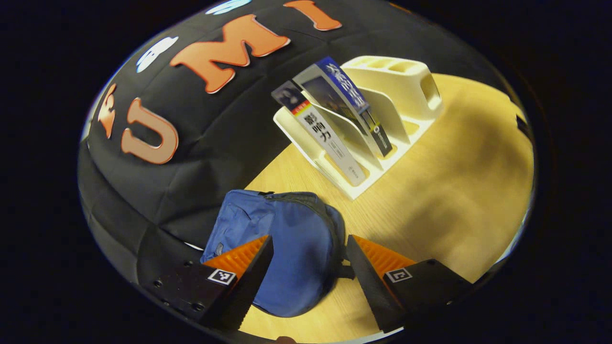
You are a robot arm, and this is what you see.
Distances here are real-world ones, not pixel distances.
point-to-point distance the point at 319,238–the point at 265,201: 19.8 centimeters
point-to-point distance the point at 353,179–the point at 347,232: 11.6 centimeters
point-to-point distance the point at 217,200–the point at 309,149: 61.0 centimeters
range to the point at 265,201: 36.8 centimeters
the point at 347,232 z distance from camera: 25.8 centimeters
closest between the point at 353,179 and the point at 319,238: the point at 319,238
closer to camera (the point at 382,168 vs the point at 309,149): the point at 382,168
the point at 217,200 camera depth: 71.1 centimeters
